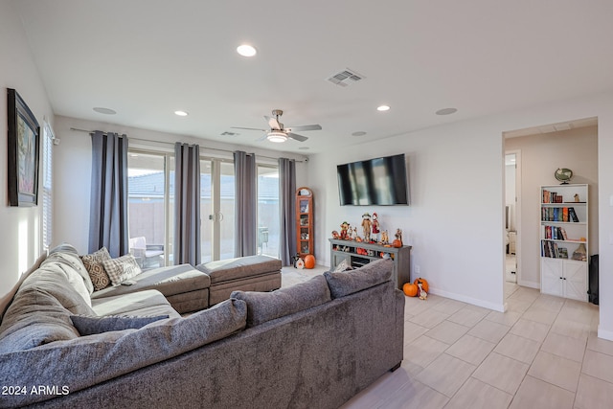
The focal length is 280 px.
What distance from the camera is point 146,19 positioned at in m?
1.77

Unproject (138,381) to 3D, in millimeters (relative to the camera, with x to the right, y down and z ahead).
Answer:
(-656, 692, 1089)

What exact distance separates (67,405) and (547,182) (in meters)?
5.69

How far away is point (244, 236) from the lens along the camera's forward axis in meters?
5.42

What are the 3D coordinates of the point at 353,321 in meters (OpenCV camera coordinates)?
(0.33, 0.82, 1.95)

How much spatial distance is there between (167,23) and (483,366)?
11.7 feet

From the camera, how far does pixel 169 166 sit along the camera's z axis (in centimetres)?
471

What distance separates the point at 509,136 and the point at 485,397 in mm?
3656

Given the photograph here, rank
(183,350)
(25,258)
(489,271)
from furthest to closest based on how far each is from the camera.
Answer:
(489,271), (25,258), (183,350)

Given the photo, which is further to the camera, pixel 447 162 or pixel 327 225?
pixel 327 225

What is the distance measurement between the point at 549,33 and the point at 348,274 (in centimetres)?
215

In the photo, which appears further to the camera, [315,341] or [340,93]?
[340,93]

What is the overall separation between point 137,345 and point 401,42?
2.38 metres

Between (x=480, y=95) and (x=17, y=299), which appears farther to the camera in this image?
(x=480, y=95)

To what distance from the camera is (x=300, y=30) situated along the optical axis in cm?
187

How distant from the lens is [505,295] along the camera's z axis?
382cm

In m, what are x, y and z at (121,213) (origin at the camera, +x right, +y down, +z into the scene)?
(-2.69, 0.13, 4.05)

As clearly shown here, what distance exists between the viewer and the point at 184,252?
182 inches

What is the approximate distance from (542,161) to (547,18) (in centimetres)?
337

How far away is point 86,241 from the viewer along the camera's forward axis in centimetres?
393

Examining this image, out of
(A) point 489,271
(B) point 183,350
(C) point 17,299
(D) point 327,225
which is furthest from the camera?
(D) point 327,225

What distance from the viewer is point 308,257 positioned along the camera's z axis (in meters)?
5.94

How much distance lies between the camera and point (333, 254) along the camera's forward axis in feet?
17.6
